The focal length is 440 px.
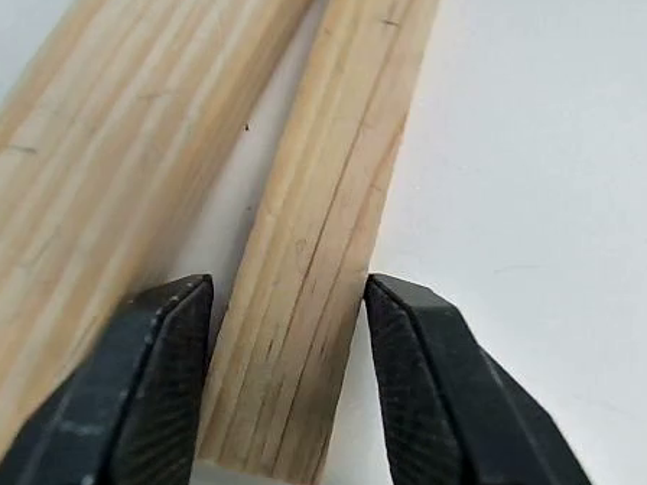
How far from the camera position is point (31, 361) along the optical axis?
7.5cm

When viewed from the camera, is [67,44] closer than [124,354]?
No

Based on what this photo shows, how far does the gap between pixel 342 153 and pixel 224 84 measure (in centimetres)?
3.1

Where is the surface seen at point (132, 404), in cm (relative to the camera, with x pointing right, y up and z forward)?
(-2.5, -2.1, 5.4)

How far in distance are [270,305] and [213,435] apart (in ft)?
0.094

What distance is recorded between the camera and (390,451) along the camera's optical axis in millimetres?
77

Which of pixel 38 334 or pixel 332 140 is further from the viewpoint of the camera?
pixel 332 140

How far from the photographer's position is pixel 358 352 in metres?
0.105

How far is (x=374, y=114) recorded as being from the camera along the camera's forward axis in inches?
4.26

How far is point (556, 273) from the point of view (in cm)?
11.5

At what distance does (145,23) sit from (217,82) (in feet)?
0.077

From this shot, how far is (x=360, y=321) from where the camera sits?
0.103 metres

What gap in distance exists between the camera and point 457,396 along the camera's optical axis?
5.9cm

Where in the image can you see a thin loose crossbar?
[329, 158]

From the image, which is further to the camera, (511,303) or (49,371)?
(511,303)

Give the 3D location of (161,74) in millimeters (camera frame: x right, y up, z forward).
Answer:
(-36, 37, 96)

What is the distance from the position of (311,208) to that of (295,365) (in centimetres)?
3.5

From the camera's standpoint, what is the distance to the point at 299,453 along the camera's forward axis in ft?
0.284
